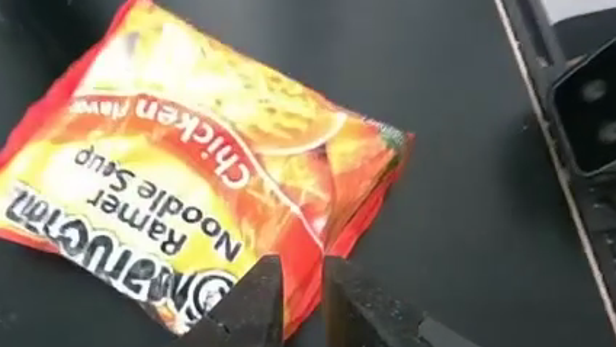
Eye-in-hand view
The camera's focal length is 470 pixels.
Q: Would you say the surface at 295,111 sits under 0.37 m away from the camera? Return JSON.
A: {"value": true}
Q: Would you say the surface at 499,44 sits under 0.3 m away from the camera? Return JSON.
A: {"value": true}
Q: Would you say the surface at 323,217 sits under 0.1 m away from the camera? Return JSON.
A: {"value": false}
